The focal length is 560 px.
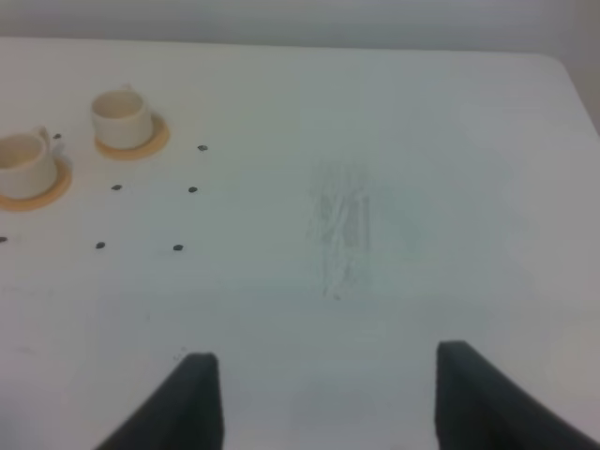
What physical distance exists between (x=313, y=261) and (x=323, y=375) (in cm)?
10.2

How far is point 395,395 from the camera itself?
0.377 meters

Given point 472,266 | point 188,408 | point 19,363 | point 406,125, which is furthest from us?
point 406,125

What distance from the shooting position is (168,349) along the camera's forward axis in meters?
0.402

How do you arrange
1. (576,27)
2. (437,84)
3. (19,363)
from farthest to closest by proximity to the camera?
1. (576,27)
2. (437,84)
3. (19,363)

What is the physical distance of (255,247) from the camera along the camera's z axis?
0.468m

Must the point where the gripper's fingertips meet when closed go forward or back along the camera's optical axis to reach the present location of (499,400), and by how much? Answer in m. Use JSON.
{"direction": "back", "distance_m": 0.030}

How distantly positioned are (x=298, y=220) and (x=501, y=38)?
413 mm

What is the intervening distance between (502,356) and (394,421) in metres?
0.093

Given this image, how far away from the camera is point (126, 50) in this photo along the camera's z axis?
2.260ft

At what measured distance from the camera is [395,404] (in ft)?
1.221

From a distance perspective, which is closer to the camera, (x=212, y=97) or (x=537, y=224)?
(x=537, y=224)

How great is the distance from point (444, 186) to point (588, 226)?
122 millimetres

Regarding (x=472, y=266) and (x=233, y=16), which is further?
(x=233, y=16)

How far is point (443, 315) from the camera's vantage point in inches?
16.52

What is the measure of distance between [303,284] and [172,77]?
333 millimetres

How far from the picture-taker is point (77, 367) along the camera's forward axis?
15.46 inches

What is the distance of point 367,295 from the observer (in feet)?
1.419

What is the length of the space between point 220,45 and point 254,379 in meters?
0.452

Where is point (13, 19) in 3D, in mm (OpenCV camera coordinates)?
(-364, -268, 730)

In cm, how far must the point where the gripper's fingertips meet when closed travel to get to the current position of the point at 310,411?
26.5

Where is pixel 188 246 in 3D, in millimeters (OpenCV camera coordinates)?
(-91, 15, 470)

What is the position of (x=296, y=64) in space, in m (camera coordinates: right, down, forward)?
(-0.001, -0.192, 0.663)

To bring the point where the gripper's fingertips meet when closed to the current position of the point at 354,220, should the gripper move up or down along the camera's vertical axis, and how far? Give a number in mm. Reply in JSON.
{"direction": "up", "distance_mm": 37}

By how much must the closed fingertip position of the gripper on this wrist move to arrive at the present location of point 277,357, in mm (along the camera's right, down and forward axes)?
(-19, 60, 277)

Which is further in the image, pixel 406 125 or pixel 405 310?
pixel 406 125

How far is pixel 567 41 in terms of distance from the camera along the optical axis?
28.08 inches
